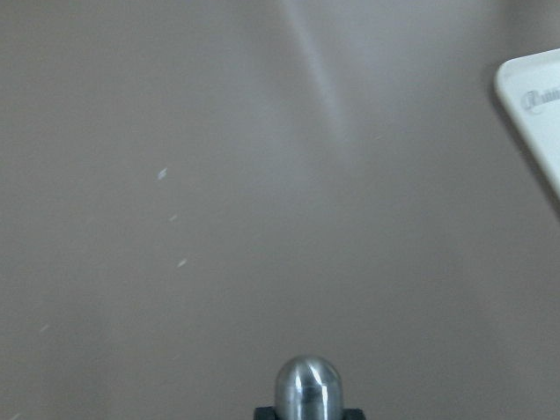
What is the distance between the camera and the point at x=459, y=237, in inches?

The point at x=459, y=237 sits about 14.8 inches away.

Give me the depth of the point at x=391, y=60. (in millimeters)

Roughly 455 millimeters.

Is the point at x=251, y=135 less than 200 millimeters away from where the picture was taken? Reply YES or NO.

NO

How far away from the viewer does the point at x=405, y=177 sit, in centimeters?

40.1 centimeters, roughly.

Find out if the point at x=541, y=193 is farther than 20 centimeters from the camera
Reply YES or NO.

YES

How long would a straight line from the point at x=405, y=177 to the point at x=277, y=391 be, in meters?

About 0.292 meters.

